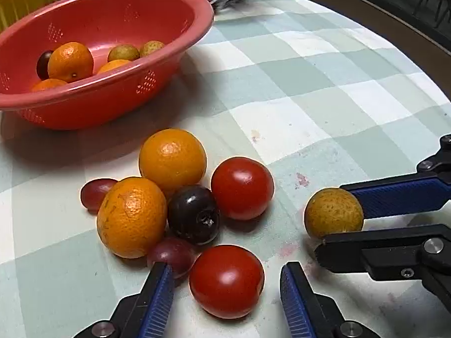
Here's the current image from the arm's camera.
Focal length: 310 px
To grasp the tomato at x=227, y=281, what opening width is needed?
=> 1.2 in
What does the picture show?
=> Robot grippers work over a checked tablecloth with small fruits and tomatoes on it, near a red plastic colander holding more fruit.
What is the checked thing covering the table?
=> A tablecloth
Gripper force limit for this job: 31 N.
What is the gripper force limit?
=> The gripper force limit is 31 N.
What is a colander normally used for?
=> Rinsing and draining food
